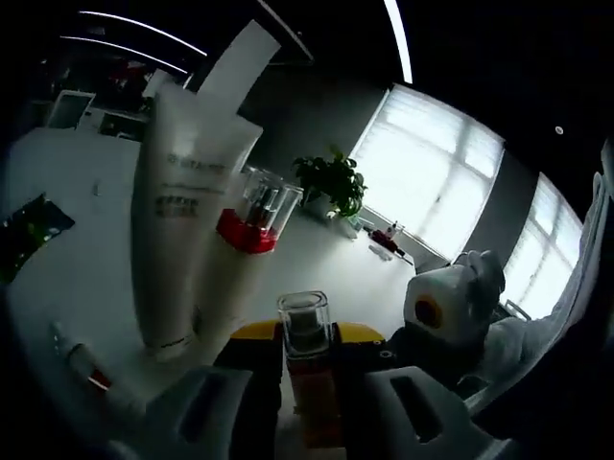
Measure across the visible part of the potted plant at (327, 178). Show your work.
Physical span ≈ 30.9 cm
Opposite edges: (319, 157), (342, 216)
Span in the image = √((342 − 319)² + (216 − 157)²) = 63 px
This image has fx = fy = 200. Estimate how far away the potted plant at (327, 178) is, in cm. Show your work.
Distance from the camera = focal length × physical span ÷ span in the image = 200 × 30.9 ÷ 63 = 98.1 cm
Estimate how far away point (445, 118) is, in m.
1.873
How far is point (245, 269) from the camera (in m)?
0.123
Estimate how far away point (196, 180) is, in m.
0.078
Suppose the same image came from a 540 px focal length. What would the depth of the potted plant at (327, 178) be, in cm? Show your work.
Distance from the camera = focal length × physical span ÷ span in the image = 540 × 30.9 ÷ 63 = 264.9 cm
